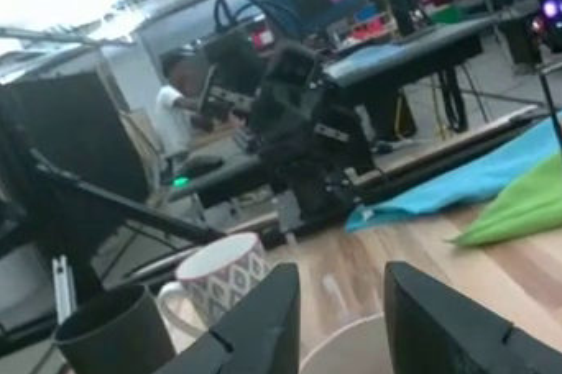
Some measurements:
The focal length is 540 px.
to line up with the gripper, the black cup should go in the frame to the right.
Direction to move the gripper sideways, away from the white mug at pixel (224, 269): right.
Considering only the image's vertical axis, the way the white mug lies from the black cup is up.
